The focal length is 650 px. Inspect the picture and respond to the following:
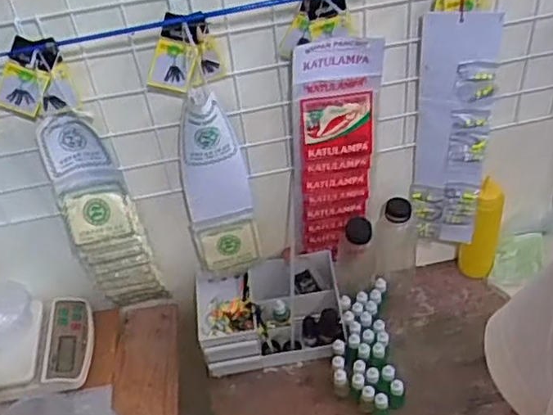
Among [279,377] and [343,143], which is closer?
[343,143]

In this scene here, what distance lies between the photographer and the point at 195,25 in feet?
2.456

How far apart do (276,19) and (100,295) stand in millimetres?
529

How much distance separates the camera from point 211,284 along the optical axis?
1.057m

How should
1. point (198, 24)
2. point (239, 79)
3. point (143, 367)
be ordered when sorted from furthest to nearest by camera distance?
point (143, 367)
point (239, 79)
point (198, 24)

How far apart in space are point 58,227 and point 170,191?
0.172 metres

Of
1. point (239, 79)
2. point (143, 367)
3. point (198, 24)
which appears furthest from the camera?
point (143, 367)

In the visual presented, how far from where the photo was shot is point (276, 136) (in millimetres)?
895

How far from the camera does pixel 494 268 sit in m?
1.108

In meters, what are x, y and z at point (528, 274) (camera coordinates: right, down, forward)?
(0.415, 0.111, 1.074)

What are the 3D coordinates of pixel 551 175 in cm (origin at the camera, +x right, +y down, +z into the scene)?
(43.7, -5.1, 103.4)

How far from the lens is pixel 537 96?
0.916m

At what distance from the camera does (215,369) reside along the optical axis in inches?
39.85

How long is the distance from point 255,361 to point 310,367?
86 mm

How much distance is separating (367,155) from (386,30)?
0.172 metres

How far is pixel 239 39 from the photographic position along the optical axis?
79.5 cm

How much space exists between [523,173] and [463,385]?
341mm

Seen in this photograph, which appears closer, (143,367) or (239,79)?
(239,79)

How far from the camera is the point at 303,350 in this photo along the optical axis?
102.6 cm

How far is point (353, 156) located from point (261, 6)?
258mm

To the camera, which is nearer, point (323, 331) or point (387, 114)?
point (387, 114)

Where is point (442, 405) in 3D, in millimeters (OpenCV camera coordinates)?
(241, 288, 945)

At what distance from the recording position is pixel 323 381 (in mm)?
995
